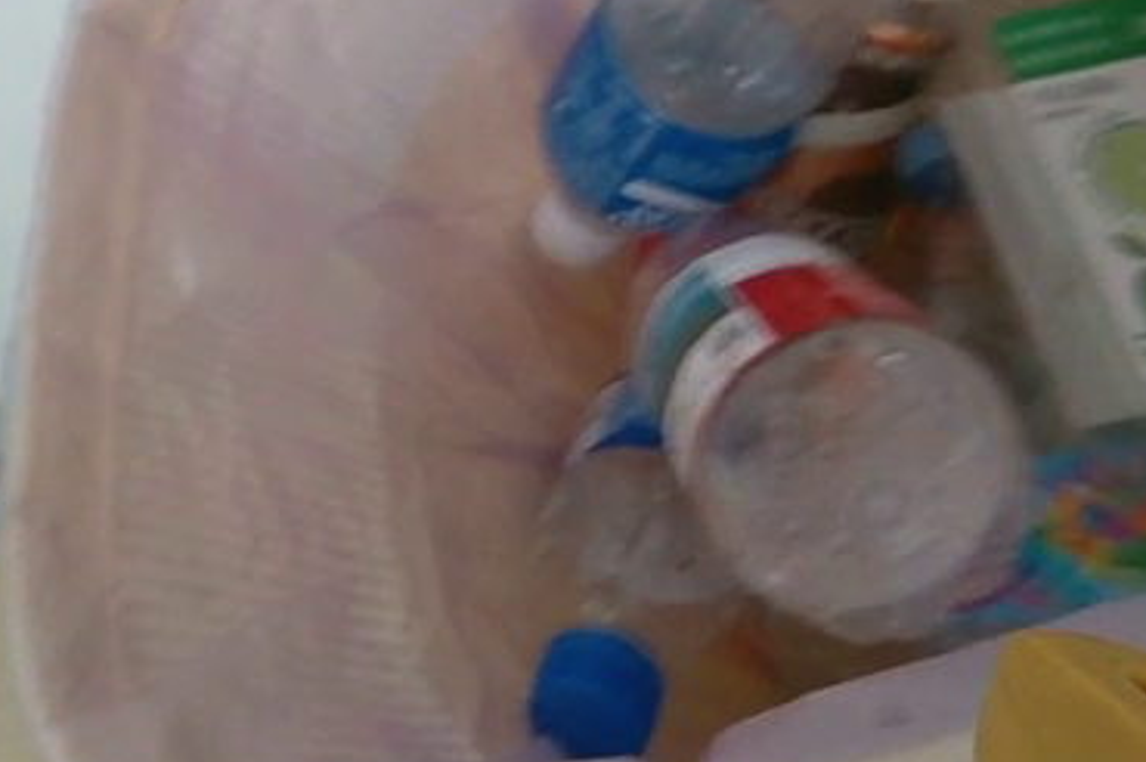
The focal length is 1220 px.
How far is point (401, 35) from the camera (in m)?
0.341
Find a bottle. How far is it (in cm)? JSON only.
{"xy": [847, 450], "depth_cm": 23.2}
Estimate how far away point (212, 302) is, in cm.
28.9
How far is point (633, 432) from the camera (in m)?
0.325
